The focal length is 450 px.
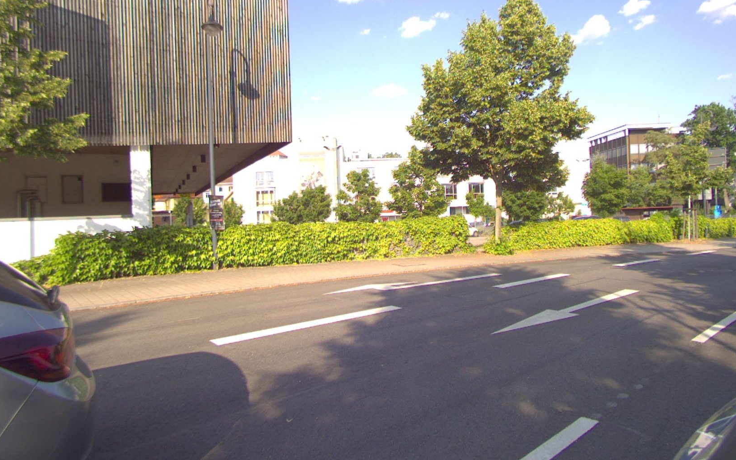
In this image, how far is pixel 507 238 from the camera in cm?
1605

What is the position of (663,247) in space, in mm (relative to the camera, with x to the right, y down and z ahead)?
(11801, 669, 18328)

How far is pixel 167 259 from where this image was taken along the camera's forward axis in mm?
10568

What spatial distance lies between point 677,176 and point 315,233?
1988 centimetres

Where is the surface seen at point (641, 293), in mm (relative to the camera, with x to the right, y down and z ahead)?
(5038, 1114, 8480)

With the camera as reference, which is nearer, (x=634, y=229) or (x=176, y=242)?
(x=176, y=242)

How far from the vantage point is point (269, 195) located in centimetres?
7908

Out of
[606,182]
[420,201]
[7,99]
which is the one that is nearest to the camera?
[7,99]

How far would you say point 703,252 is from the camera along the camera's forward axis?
16951mm

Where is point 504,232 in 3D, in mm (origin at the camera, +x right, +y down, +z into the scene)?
(4734, 71, 15735)

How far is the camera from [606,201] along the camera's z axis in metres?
33.8

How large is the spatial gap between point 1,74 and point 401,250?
35.7ft

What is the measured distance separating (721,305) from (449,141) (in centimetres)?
933

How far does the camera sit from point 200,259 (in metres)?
11.1

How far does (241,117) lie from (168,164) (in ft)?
33.1

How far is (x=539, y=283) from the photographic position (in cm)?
954

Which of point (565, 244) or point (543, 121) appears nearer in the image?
point (543, 121)

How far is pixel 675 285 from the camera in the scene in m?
9.35

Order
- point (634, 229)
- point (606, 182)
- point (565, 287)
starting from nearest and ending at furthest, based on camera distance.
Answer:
point (565, 287), point (634, 229), point (606, 182)

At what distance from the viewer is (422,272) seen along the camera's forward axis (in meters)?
11.0

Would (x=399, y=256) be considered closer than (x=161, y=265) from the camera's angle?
No

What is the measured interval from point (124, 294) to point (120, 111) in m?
5.59

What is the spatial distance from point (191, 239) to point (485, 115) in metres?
9.29
